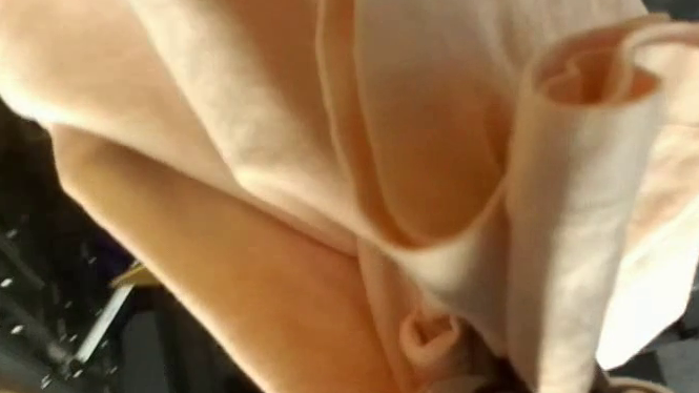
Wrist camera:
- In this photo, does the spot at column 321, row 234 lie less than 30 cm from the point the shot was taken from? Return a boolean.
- true
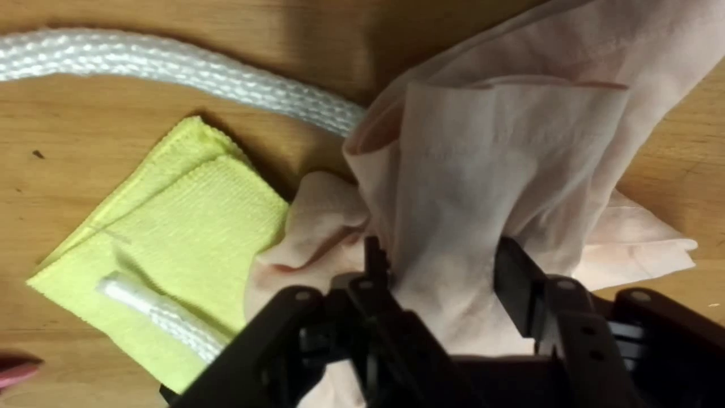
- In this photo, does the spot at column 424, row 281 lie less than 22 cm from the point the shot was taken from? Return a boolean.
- true
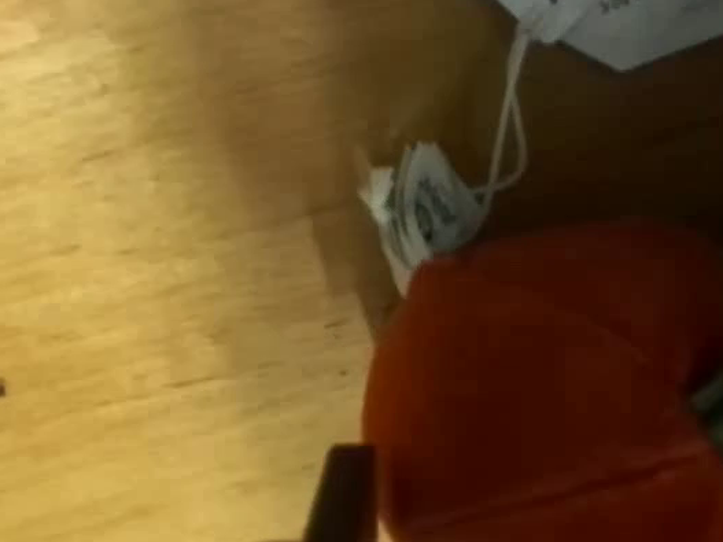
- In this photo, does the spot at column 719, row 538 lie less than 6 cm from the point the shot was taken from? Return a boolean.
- false
